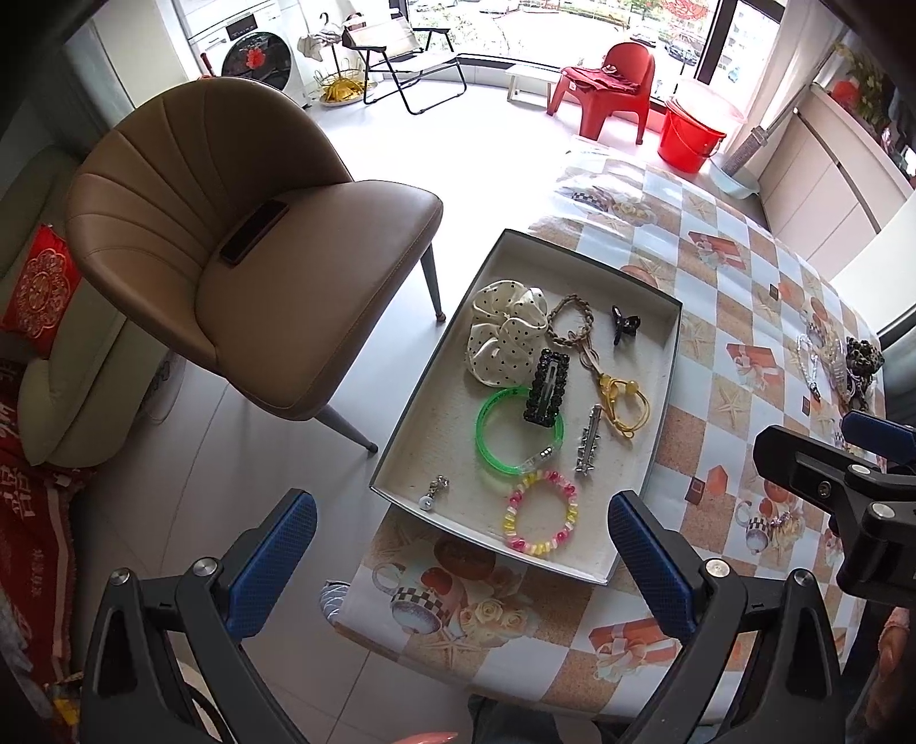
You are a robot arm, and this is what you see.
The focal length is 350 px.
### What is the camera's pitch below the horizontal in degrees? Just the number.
68

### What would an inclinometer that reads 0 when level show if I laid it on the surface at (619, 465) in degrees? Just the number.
0

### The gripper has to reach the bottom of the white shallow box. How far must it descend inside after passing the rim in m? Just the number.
0.024

